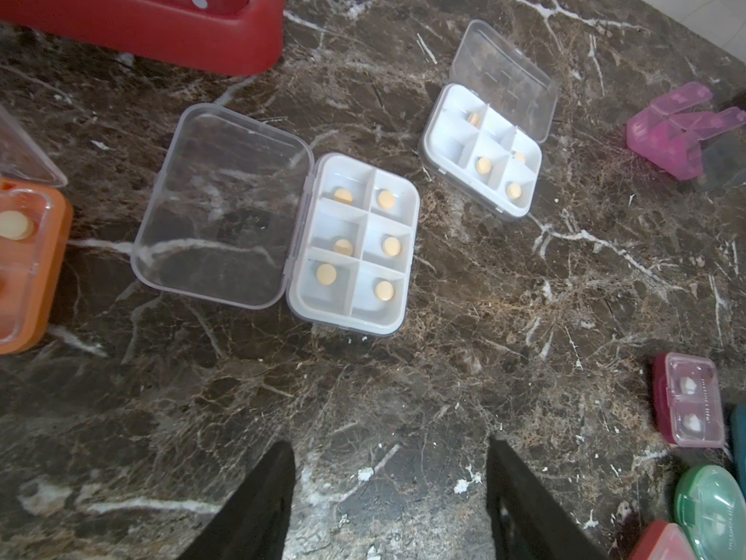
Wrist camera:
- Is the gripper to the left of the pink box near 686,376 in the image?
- Yes
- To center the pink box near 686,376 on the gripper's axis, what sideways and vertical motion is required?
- Right: 0.244 m, down: 0.094 m.
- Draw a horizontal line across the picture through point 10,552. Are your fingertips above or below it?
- Above.
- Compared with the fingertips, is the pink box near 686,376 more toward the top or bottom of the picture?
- Top.
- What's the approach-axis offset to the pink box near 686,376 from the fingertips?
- 0.136 m.
